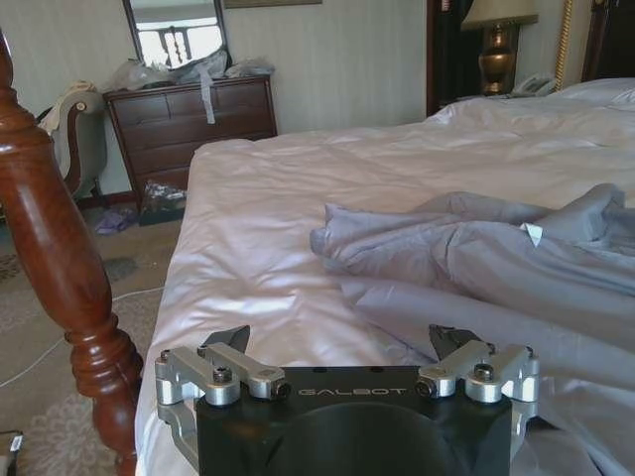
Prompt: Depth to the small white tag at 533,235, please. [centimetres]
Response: 45.2 cm.

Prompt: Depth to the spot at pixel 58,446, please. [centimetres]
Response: 108.0 cm.

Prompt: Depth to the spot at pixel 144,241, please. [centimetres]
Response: 246.5 cm.

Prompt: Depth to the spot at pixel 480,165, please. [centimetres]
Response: 93.4 cm.

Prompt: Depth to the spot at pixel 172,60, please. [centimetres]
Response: 309.3 cm.

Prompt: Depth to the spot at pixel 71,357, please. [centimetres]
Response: 61.9 cm.

